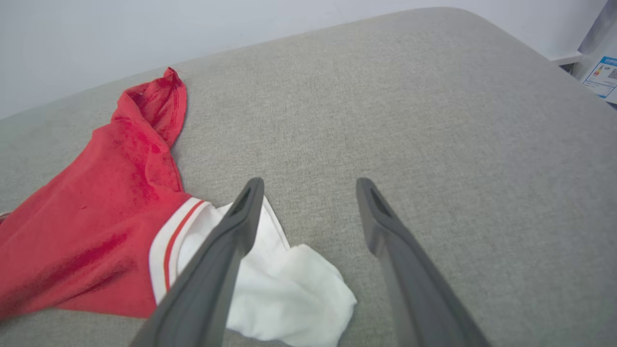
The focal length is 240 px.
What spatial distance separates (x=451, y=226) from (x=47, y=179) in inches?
16.10

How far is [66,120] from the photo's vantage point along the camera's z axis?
343 millimetres

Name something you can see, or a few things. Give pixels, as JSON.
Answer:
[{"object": "printed label", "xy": [603, 77]}]

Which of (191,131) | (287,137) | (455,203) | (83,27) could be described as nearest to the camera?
(455,203)

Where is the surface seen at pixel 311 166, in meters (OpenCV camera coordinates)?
(0.003, -0.004, 0.205)

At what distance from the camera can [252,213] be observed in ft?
0.289

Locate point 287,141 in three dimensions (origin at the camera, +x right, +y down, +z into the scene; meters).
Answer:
(-0.019, -0.029, 0.225)

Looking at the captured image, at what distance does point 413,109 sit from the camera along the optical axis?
227 millimetres

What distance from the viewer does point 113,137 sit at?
0.773 ft

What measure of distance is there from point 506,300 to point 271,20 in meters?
0.608

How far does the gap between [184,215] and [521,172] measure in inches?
9.79

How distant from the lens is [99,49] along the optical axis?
531 mm

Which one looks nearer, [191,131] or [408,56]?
[191,131]

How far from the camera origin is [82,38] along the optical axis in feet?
1.666

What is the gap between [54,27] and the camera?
0.483 metres

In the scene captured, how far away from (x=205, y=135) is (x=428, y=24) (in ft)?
1.144

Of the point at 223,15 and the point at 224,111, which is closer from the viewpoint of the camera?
the point at 224,111

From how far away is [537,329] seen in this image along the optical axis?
4.74 inches
